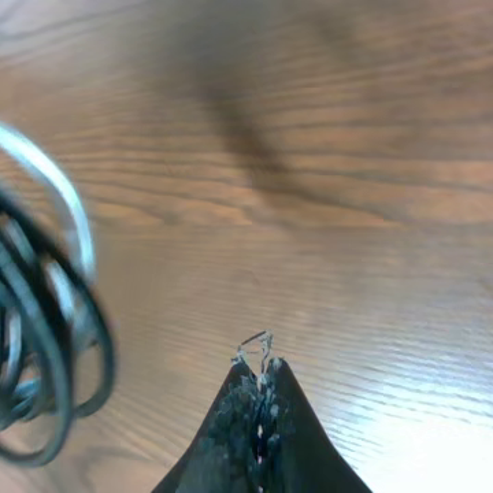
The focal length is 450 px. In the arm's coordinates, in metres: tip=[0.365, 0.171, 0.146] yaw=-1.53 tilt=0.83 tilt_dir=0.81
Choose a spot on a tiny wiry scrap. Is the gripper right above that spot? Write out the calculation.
Tiny wiry scrap: pixel (252, 344)
Spot straight below the gripper: (441, 351)
Offset right in the picture ~ -0.116 m
Offset up in the picture ~ -0.003 m
Picture right, in the arm's axes = (cos(yaw), sin(yaw)) = (cos(-1.53), sin(-1.53)) = (0.041, -0.999)
Picture up, in the arm's axes = (-sin(yaw), cos(yaw)) = (0.999, 0.041)
Move = offset right * picture right + offset up * picture up = -0.116 * (0.041, -0.999) + (-0.003) * (0.999, 0.041) = (-0.008, 0.116) m
New position = tip + move = (0.365, 0.171) + (-0.008, 0.116) = (0.357, 0.287) m
Length of the move = sqrt((-0.008)**2 + 0.116**2) = 0.116 m
Lined up (within 0.02 m)? 0.116 >= 0.02, so no
